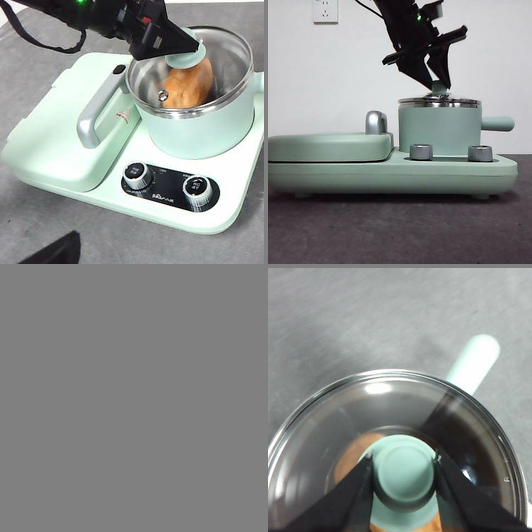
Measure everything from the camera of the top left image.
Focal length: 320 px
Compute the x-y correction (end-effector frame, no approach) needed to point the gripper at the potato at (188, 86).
Roughly 15 mm right and 19 mm up.

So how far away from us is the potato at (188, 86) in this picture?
389 mm.

